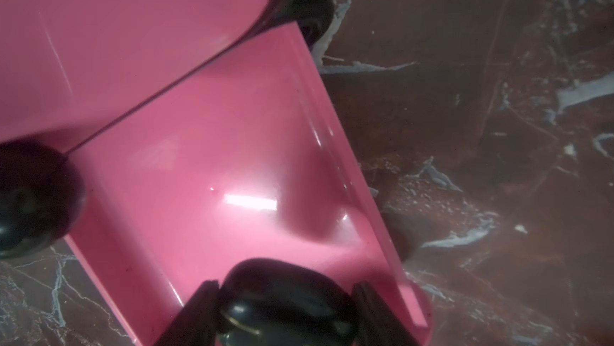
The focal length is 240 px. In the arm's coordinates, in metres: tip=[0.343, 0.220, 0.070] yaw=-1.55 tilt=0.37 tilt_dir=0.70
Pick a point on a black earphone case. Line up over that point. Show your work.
Black earphone case: pixel (284, 319)
Where the gripper would land: (284, 292)
Offset right in the image ≈ 0.003 m
Offset up in the image ≈ 0.001 m
Image right, in the arm's axes = (cos(yaw), sin(yaw)) = (cos(-1.55), sin(-1.55)) = (0.021, -1.000)
Image up, in the arm's axes = (-sin(yaw), cos(yaw)) = (1.000, 0.021)
Move = offset right · image right + offset up · image up = 0.003 · (0.021, -1.000) + 0.001 · (1.000, 0.021) = (0.001, -0.003) m
Target = tip + move = (0.343, 0.220) + (0.001, -0.003) = (0.344, 0.217) m
Length of the move = √(0.001² + (-0.003)²) = 0.003 m
Lined up before the move (within 0.02 m)? 0.003 < 0.02, so yes
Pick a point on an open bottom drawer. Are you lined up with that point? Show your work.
Open bottom drawer: pixel (207, 175)
Where the gripper would land: (284, 292)
Offset right in the image ≈ -0.060 m
Offset up in the image ≈ 0.029 m
Image right, in the arm's axes = (cos(yaw), sin(yaw)) = (cos(-1.55), sin(-1.55)) = (0.021, -1.000)
Image up, in the arm's axes = (-sin(yaw), cos(yaw)) = (1.000, 0.021)
Move = offset right · image right + offset up · image up = -0.060 · (0.021, -1.000) + 0.029 · (1.000, 0.021) = (0.028, 0.061) m
Target = tip + move = (0.343, 0.220) + (0.028, 0.061) = (0.371, 0.281) m
Length of the move = √(0.028² + 0.061²) = 0.067 m
Lined up (within 0.02 m)? 0.067 ≥ 0.02, so no
